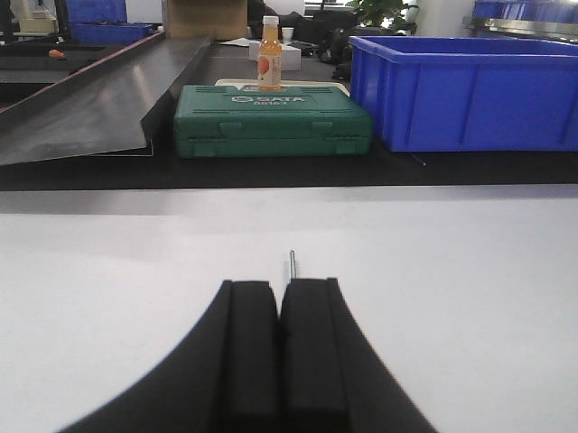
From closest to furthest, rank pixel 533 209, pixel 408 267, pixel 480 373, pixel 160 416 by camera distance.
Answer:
pixel 160 416 → pixel 480 373 → pixel 408 267 → pixel 533 209

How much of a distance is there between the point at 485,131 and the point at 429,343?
0.507 m

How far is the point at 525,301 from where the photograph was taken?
480mm

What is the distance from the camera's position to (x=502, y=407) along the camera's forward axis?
0.356m

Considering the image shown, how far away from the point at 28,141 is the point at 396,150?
24.68 inches

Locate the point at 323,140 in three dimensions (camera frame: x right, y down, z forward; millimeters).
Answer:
(75, -97, 764)

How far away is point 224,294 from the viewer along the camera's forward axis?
0.109 m

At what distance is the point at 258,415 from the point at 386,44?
41.16 inches

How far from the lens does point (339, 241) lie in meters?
0.586

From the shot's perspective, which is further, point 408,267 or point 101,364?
point 408,267

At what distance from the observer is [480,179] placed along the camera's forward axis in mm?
784

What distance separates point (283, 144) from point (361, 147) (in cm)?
14.0

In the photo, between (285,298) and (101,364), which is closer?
(285,298)

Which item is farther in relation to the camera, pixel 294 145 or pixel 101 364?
pixel 294 145

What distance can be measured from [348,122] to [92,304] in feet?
1.615

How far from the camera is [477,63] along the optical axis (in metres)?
0.733

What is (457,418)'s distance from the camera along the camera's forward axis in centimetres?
34.6

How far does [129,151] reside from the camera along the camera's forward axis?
727 millimetres

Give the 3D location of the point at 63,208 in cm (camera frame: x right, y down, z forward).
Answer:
(-31.4, 1.7, 65.0)

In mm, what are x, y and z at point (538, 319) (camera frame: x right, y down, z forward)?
(260, 124, 453)

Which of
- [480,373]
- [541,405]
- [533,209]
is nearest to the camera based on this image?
[541,405]

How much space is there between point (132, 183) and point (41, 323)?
12.89 inches

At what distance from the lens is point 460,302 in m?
0.475
